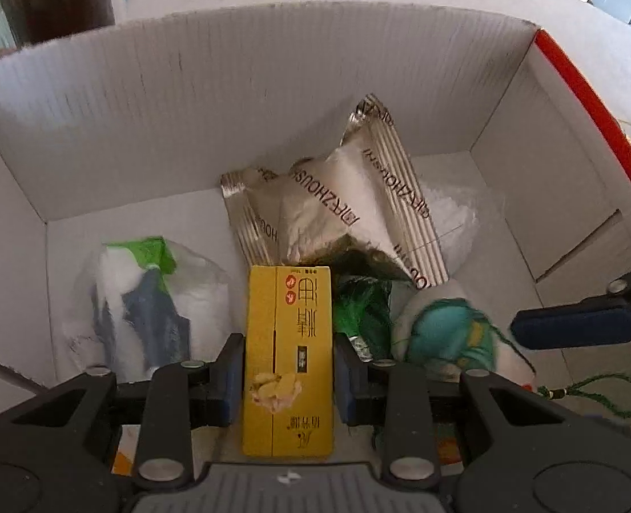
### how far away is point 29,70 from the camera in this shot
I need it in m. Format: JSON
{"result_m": 0.13}

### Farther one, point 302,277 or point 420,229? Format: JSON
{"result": "point 420,229"}

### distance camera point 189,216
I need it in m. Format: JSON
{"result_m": 0.22}

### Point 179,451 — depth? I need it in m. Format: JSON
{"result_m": 0.06}

